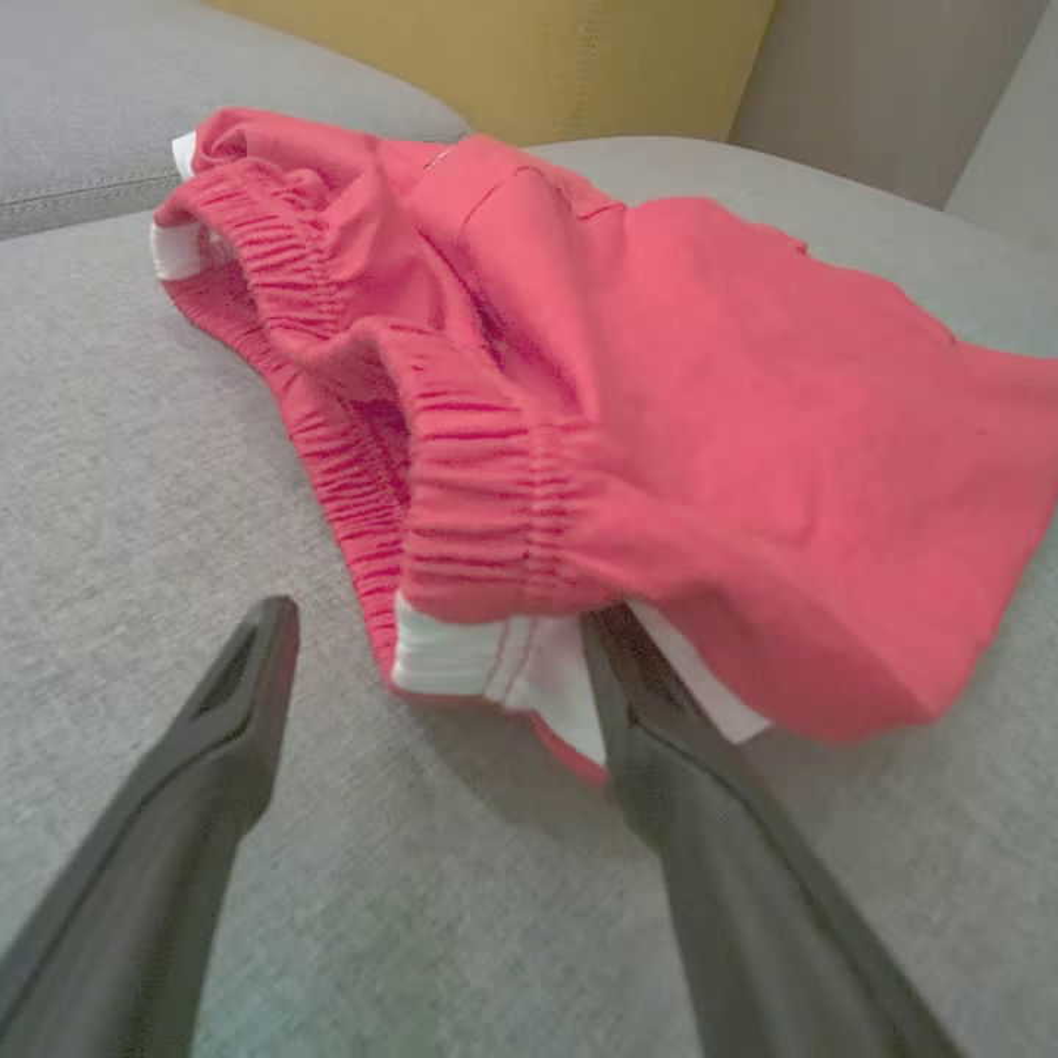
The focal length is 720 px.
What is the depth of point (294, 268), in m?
0.156
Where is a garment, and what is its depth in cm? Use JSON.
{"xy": [535, 332], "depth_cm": 14.9}
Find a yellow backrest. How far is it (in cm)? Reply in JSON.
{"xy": [548, 68], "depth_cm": 62.7}
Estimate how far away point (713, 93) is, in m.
0.715
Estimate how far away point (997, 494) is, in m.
0.178
